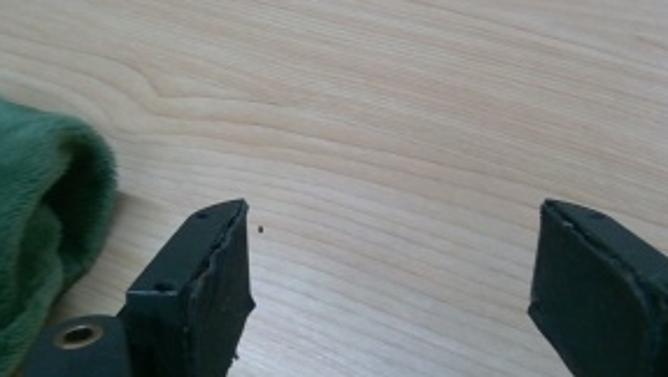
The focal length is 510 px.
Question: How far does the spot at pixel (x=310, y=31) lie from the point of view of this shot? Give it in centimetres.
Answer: 25.0 centimetres.

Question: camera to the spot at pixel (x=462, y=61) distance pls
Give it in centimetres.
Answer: 22.3 centimetres.

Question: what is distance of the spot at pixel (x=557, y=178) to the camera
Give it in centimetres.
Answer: 18.0 centimetres.

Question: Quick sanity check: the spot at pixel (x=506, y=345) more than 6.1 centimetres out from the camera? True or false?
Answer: True.

